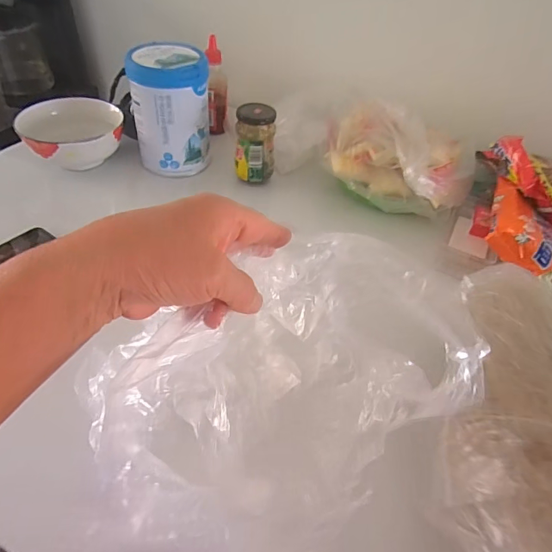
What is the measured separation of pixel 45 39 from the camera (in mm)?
1000

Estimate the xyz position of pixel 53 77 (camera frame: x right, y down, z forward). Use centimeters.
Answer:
(-56.1, -50.0, 103.8)

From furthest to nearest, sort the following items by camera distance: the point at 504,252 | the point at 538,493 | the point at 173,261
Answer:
the point at 504,252
the point at 538,493
the point at 173,261

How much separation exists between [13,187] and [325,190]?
0.554 metres

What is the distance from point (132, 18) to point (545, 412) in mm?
1151

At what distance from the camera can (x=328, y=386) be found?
420 mm

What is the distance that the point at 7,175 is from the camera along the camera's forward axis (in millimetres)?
718

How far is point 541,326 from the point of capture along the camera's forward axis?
1.219ft

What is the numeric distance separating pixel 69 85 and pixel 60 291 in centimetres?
110.0

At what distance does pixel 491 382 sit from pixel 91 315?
322 millimetres

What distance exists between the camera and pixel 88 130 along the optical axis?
2.500 ft

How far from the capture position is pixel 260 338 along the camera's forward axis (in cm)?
46.4

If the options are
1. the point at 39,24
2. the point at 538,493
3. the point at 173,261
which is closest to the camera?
the point at 173,261

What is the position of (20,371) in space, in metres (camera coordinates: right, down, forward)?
(-0.126, 0.047, 0.200)

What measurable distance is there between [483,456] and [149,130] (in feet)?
2.150

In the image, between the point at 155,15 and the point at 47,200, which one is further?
the point at 155,15

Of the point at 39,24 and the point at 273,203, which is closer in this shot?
the point at 273,203

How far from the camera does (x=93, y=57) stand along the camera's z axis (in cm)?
107.3

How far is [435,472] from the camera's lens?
1.197ft

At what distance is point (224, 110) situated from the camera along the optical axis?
834 mm

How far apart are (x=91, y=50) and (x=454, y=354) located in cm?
118.5

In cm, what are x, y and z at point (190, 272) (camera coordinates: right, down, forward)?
(-4.3, -0.2, 20.5)
